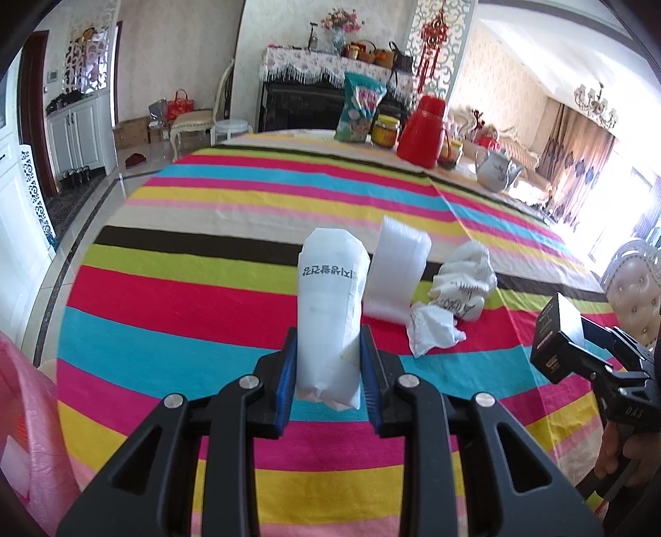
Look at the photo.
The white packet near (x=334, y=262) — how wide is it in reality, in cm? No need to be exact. 3 centimetres
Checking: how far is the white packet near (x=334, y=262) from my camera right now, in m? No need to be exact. 0.13 metres
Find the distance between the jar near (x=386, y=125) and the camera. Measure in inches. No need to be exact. 29 inches
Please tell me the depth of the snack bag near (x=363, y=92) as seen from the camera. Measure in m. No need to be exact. 0.64 metres
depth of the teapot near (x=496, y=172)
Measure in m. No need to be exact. 0.70 metres
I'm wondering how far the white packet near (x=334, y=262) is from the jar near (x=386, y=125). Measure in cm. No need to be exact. 79 centimetres
